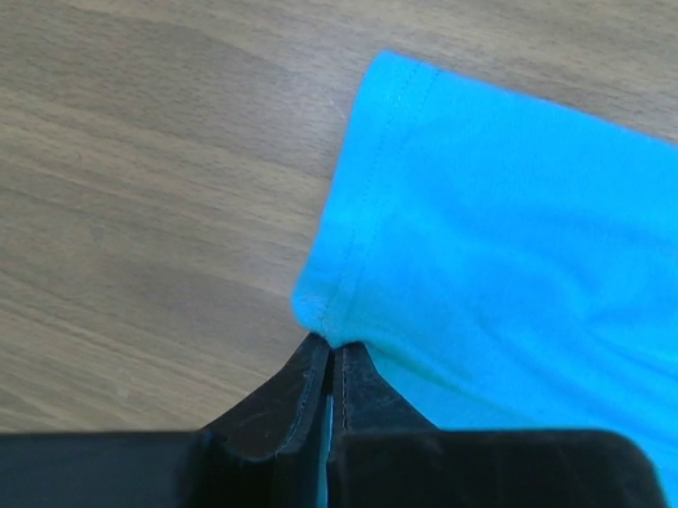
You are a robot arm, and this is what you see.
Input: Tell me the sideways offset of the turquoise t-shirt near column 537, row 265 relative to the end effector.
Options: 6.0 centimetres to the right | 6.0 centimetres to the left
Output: 6.0 centimetres to the right
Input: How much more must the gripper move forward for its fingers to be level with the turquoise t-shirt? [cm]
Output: 1.8 centimetres
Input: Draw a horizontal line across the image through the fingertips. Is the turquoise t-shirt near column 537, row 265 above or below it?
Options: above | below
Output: above
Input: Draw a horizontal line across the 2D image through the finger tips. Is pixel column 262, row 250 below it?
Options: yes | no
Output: no
